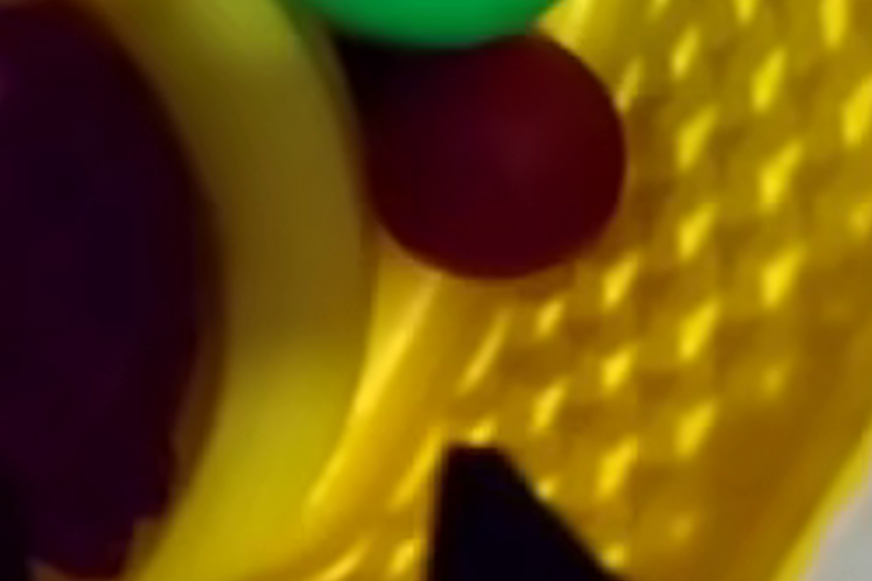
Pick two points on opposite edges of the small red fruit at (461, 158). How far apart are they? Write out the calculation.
Actual span ≈ 4.4 cm
Edge pixels: (361, 160), (623, 155)
Span in the image = sqrt((623 - 361)^2 + (160 - 155)^2) = 262 px
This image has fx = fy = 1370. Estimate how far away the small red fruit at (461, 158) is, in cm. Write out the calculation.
Depth = focal length * actual span / span in the image = 1370 * 4.4 / 262 = 23.0 cm
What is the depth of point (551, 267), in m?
0.231
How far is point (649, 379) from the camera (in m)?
0.224
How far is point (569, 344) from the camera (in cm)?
24.3
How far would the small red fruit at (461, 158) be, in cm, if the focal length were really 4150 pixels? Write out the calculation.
Depth = focal length * actual span / span in the image = 4150 * 4.4 / 262 = 69.7 cm
